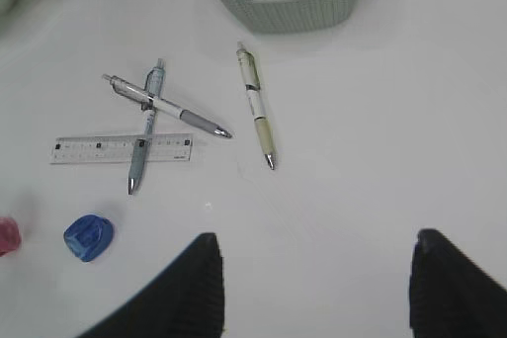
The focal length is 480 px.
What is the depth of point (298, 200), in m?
0.47
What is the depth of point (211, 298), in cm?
10.7
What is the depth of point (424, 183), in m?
0.45
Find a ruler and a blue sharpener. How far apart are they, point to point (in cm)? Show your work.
Ruler: at (168, 147), depth ≈ 49.8 cm
Blue sharpener: at (89, 235), depth ≈ 46.5 cm
Gap across the image ≈ 10.5 cm
Depth gap = 49.8 − 46.5 = 3.3 cm
Distance = √(gap across the image² + depth gap²) = √(10.5² + 3.3²) = 11.0 cm
